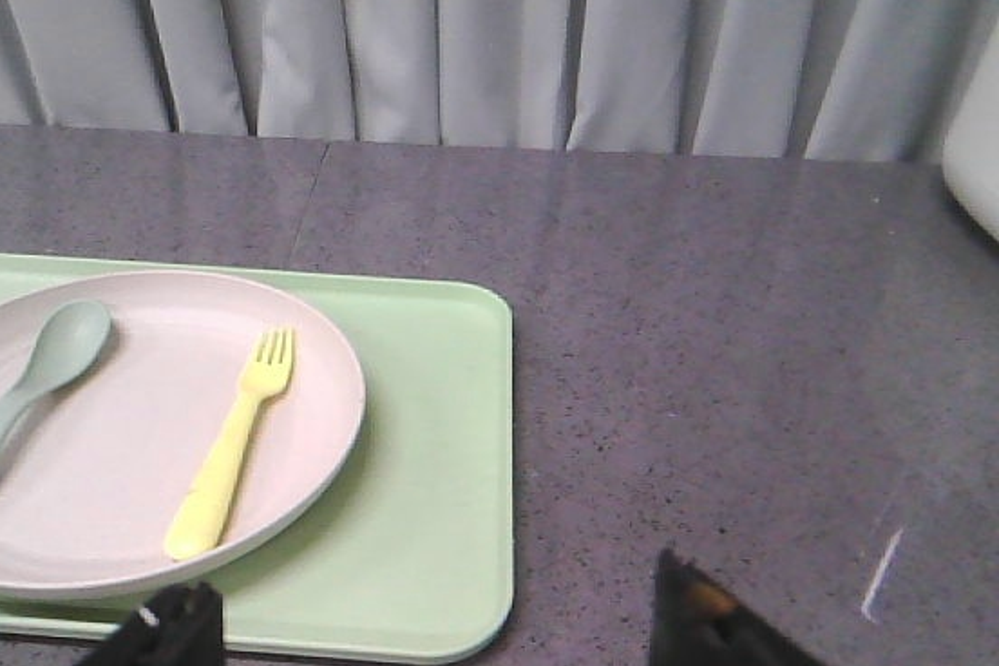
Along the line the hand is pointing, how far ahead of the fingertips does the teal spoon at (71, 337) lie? Around 14 inches forward.
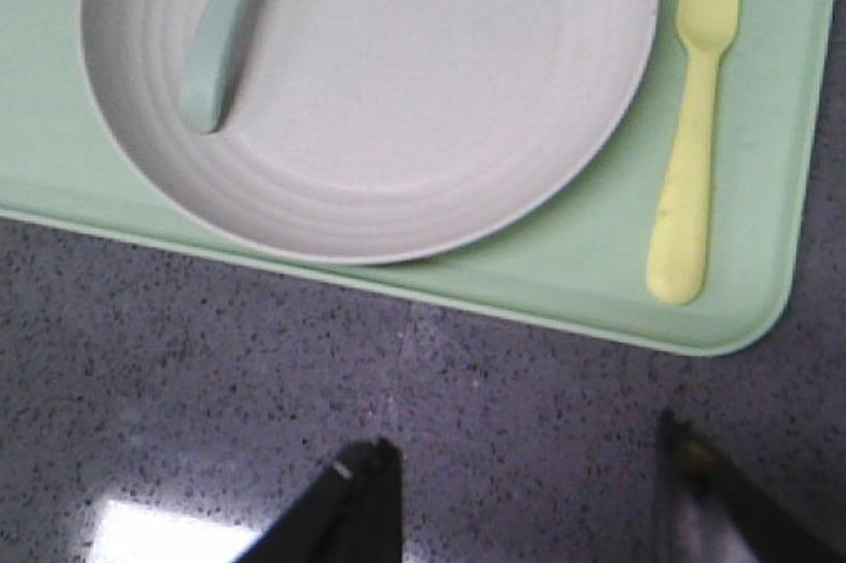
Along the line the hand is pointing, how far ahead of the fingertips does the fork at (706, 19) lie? Around 10 inches forward.
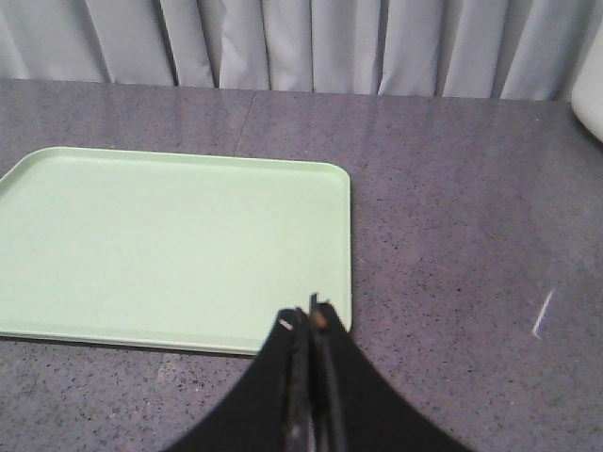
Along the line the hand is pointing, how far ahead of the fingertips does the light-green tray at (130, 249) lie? Around 12 inches forward.
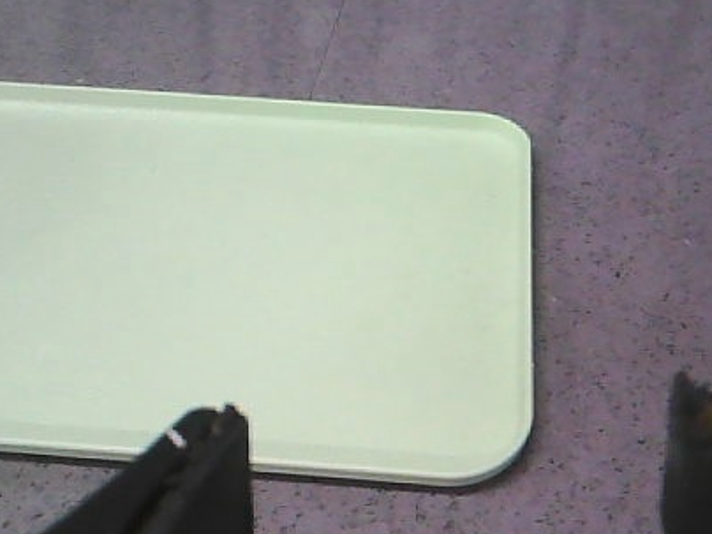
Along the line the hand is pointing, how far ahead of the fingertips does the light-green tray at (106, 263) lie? Around 12 inches forward.
